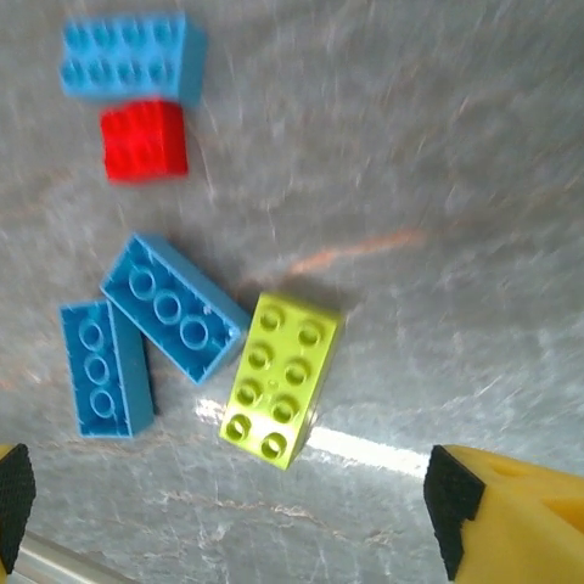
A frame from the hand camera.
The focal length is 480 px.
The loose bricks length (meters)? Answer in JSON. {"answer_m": 0.065}
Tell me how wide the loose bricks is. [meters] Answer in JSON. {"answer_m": 0.033}
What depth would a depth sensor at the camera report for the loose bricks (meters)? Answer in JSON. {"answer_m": 0.185}
